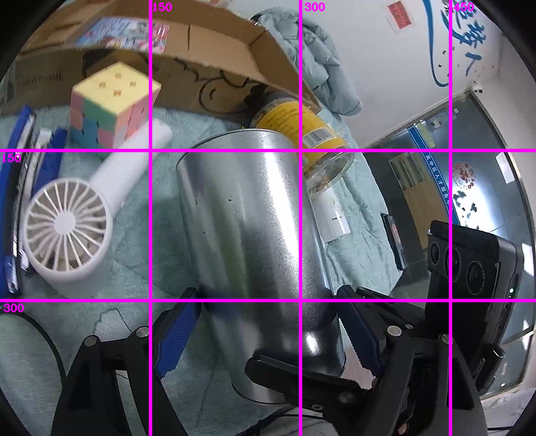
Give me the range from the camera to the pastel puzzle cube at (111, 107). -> Looks like 91 millimetres.
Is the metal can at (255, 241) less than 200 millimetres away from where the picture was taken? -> yep
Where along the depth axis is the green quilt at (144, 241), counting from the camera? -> Depth: 134 millimetres.
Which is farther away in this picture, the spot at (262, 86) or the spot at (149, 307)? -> It would be the spot at (262, 86).
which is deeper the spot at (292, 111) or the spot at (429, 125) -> I'd go with the spot at (429, 125).
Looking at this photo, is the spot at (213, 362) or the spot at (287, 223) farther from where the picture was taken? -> the spot at (213, 362)
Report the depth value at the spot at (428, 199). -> Approximately 1800 millimetres.
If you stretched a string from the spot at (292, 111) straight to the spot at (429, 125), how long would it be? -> Roughly 2599 millimetres.
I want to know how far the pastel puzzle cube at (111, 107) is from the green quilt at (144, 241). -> roughly 104 millimetres
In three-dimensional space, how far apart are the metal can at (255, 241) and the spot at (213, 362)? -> 108 millimetres
